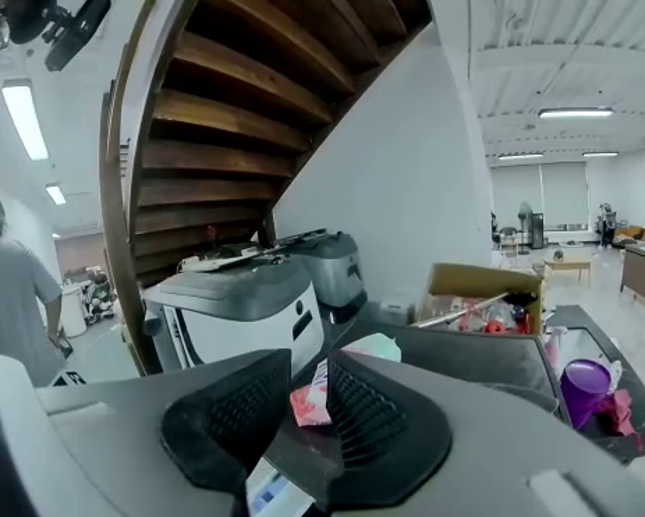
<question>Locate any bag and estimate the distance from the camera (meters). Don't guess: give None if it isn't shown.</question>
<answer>(x=314, y=400), 0.29 meters</answer>
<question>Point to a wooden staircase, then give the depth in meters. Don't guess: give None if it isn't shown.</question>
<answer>(x=238, y=82), 0.75 meters</answer>
